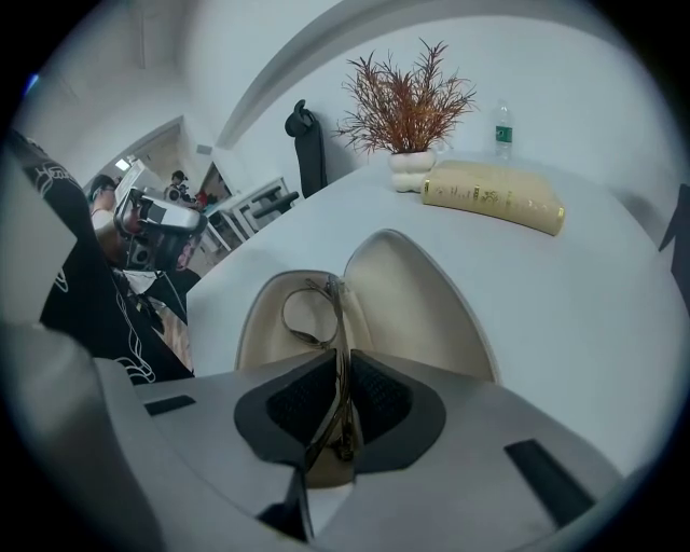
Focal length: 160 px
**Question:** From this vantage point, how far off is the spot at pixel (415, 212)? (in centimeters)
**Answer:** Around 25.2 cm.

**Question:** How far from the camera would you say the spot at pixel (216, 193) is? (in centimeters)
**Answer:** Around 259.8 cm.

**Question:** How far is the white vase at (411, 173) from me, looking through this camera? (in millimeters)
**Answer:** Around 279 mm.

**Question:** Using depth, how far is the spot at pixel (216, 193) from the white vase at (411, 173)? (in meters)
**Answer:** Around 3.849 m.

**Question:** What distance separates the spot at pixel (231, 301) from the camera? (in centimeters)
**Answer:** Around 23.1 cm.

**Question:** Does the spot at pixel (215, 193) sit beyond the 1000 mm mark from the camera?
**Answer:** Yes.

